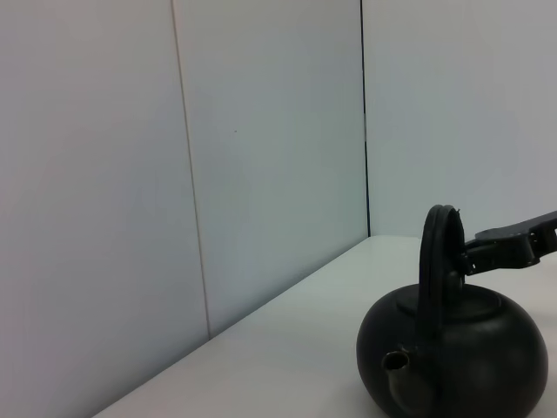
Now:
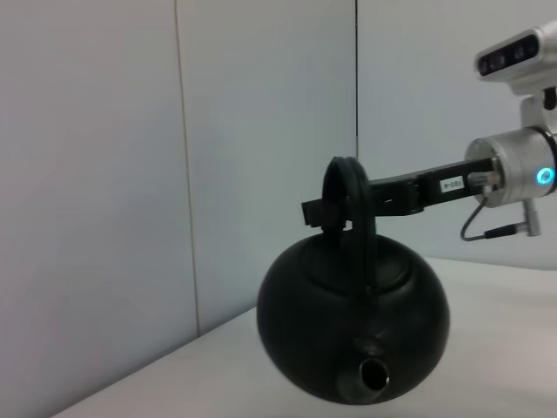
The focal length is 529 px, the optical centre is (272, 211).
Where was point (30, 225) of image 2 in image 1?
[21, 233]
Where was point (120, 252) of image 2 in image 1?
[122, 256]
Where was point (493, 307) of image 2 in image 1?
[519, 293]
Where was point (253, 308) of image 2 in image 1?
[265, 304]
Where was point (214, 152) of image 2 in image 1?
[217, 141]
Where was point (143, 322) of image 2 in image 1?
[150, 329]
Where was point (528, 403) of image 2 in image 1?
out of view
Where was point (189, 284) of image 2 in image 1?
[197, 284]
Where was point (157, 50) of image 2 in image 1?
[150, 32]
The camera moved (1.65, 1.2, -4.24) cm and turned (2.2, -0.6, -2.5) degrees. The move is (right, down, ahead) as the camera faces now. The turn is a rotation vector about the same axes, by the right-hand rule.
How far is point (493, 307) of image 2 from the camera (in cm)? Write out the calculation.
In image 1: (519, 293)
Lens distortion: small
With the camera's turn undone = (519, 293) rotated by (-2.2, 0.6, 2.5) degrees = (523, 325)
Parallax in x = 523 - 493 = 30 px
Pixels from centre = 523 - 272 = 251 px
Depth = (focal length × move right - pixels from centre × move ahead) / parallax = (529 × 1.65 - 251 × (-4.24)) / 30 = (872.85 - (-1064.24)) / 30 = 1937.09 / 30 = 64.6 cm
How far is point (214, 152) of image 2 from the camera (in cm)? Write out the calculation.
In image 1: (217, 141)
Lens distortion: small
With the camera's turn undone = (217, 141) rotated by (-2.2, 0.6, 2.5) degrees = (225, 159)
Parallax in x = 225 - 214 = 11 px
Pixels from centre = 225 - 272 = -47 px
Depth = (focal length × move right - pixels from centre × move ahead) / parallax = (529 × 1.65 - (-47) × (-4.24)) / 11 = (872.85 - 199.28) / 11 = 673.57 / 11 = 61.2 cm
